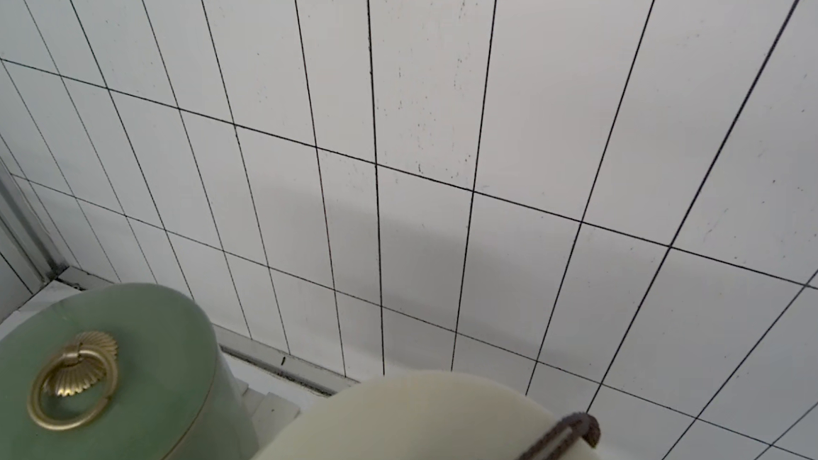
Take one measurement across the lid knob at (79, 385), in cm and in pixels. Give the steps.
Actual span ~ 2.3 cm
Opposite edges: (51, 357), (104, 410)
Span in the image = sqrt((104 - 51)**2 + (410 - 357)**2) = 75 px
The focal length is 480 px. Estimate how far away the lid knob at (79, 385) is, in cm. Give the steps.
Distance from the camera = focal length * actual span / span in the image = 480 * 2.3 / 75 = 14.7 cm
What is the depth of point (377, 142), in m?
0.353
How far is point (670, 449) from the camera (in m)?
0.429
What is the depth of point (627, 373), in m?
0.395
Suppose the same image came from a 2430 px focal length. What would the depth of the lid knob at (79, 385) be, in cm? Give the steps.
Distance from the camera = focal length * actual span / span in the image = 2430 * 2.3 / 75 = 74.5 cm
